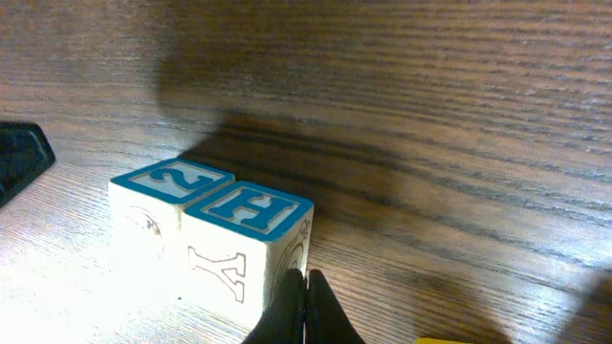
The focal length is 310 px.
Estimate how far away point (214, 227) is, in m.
0.08
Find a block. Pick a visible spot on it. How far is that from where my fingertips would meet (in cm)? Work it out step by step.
Where the fingertips would meet: at (302, 284), depth ~ 9.5 cm
Block: at (247, 225), depth ~ 8.6 cm
Forward = object depth - fingertip depth = 8.6 - 9.5 = -0.9 cm
Right of the fingertips ~ -1.5 cm
Down from the fingertips ~ -2.0 cm
Straight-line distance = sqrt(forward**2 + right**2 + down**2) = sqrt((-0.9)**2 + (-1.5)**2 + (-2.0)**2) = 2.7 cm
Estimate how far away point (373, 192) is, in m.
0.10
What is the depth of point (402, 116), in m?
0.09
